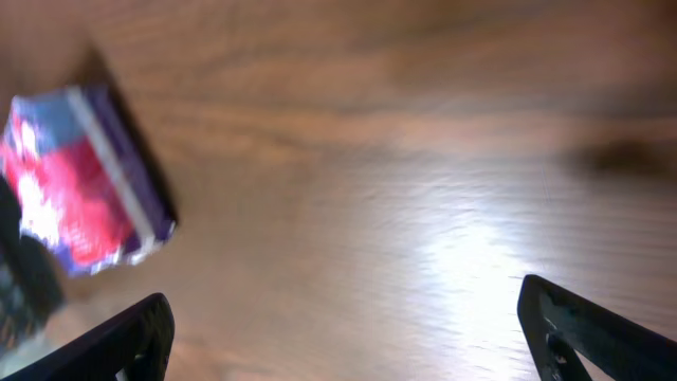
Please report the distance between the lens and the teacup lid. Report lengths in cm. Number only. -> can't see any teacup lid
Find a purple packet. Give the pixel, then the depth in cm. -> (86,180), 22.6 centimeters
So how far is pixel (85,86) from pixel (458,141)? Report lengths in cm. Number only. -> 29.1
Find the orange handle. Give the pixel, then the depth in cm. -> no orange handle in this image
As seen in the photo, which lies farther from the camera: pixel (59,328) or pixel (592,278)? -> pixel (59,328)
